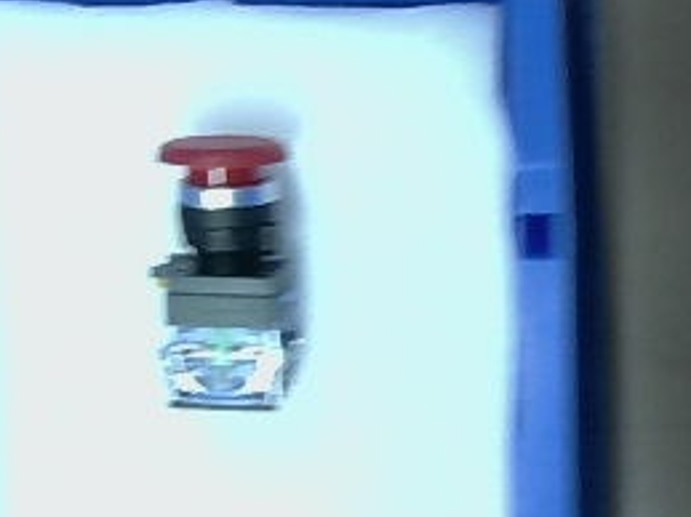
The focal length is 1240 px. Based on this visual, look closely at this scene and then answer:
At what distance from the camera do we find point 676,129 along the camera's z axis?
0.392 meters

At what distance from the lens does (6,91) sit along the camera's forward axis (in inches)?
15.39

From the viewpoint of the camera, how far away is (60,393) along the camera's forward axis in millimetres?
404

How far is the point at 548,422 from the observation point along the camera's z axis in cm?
27.1

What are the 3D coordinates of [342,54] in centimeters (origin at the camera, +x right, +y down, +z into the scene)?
(-0.1, -6.1, 37.2)

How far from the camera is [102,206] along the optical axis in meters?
0.393

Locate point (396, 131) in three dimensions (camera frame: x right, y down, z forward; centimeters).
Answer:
(1.5, -3.8, 37.2)

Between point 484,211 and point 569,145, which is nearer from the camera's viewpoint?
point 484,211

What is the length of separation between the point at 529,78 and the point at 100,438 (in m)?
0.197

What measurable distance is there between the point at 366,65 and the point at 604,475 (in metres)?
0.159

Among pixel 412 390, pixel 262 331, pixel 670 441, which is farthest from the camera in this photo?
pixel 670 441

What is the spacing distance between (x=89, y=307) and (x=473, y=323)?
12.0 cm

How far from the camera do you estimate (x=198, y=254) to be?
1.195 feet

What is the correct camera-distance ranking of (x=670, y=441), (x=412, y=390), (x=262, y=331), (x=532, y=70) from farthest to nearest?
(x=670, y=441)
(x=412, y=390)
(x=262, y=331)
(x=532, y=70)

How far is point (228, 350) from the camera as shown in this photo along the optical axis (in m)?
0.361

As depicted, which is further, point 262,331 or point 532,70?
point 262,331

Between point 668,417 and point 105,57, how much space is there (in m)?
0.214

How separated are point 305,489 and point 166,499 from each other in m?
0.044

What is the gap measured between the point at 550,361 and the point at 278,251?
0.119 meters

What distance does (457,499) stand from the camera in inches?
15.16

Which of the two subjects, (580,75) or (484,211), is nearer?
(484,211)

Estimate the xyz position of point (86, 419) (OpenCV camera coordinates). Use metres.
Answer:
(-0.080, 0.050, 0.404)

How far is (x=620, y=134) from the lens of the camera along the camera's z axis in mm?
394
